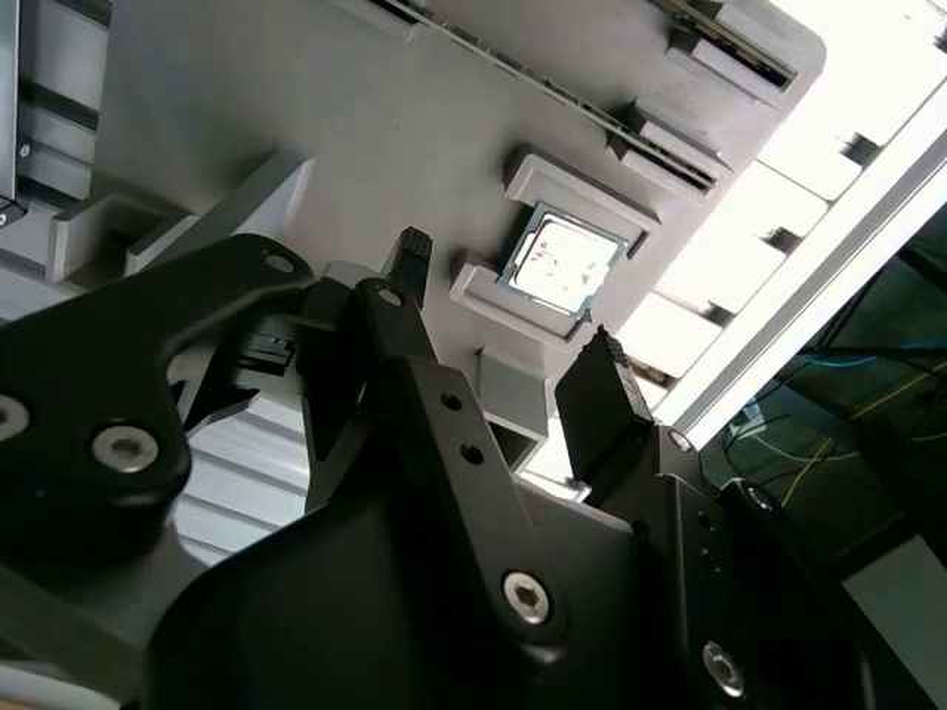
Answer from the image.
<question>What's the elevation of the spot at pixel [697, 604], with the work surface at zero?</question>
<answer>0.178 m</answer>
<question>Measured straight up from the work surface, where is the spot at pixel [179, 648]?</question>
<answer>0.197 m</answer>
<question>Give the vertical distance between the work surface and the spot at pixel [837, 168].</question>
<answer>0.000 m</answer>
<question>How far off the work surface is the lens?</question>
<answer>0.224 m</answer>
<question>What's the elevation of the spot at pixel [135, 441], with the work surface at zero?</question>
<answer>0.179 m</answer>
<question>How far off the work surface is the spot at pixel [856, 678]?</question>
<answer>0.180 m</answer>
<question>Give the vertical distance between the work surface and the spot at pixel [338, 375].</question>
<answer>0.134 m</answer>
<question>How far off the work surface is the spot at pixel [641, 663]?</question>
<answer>0.185 m</answer>
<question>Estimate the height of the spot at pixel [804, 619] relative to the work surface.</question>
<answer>0.170 m</answer>
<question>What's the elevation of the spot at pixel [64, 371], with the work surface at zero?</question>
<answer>0.172 m</answer>
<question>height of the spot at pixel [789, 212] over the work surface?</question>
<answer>0.000 m</answer>
